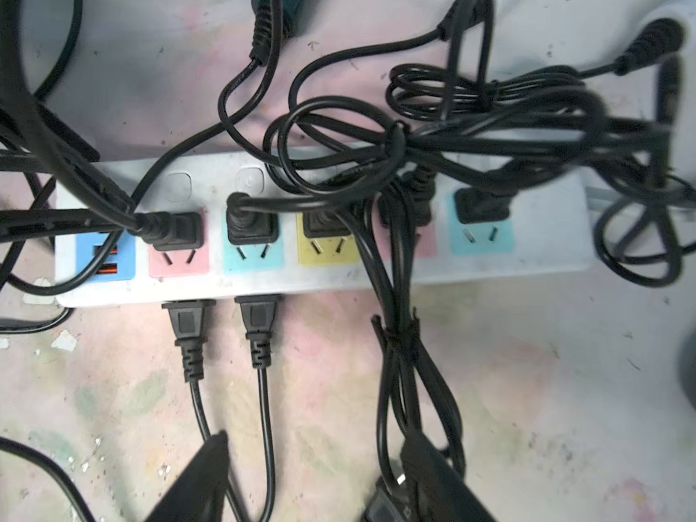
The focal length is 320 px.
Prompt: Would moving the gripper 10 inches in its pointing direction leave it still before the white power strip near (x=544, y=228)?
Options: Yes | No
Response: No

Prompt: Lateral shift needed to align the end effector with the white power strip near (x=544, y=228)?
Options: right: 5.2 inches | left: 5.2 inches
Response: right: 5.2 inches

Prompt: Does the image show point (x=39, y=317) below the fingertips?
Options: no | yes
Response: no

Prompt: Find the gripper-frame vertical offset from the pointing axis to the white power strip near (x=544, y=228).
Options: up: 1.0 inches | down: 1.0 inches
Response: up: 1.0 inches

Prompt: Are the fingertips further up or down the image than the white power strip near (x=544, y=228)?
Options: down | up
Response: down

